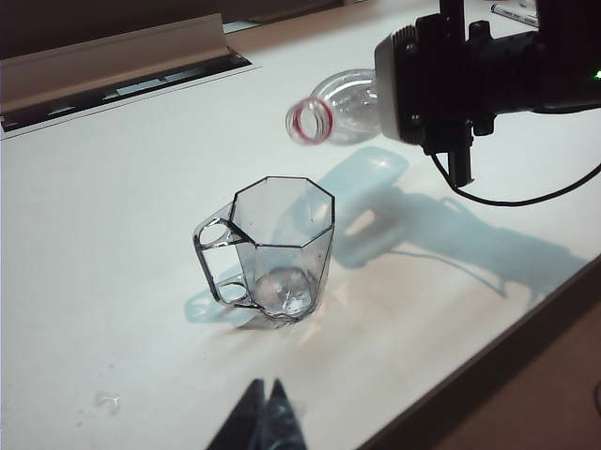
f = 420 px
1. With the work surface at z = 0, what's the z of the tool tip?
Around 220 millimetres
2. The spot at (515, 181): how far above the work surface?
Around 0 millimetres
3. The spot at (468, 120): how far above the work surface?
Around 142 millimetres
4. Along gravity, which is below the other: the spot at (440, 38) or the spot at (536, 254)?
The spot at (536, 254)
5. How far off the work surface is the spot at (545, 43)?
Around 206 millimetres
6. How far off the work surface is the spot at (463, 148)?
Around 118 millimetres
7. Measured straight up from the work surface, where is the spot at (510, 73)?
Around 183 millimetres
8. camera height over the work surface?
Around 314 millimetres
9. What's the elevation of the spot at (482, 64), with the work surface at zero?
Around 183 millimetres
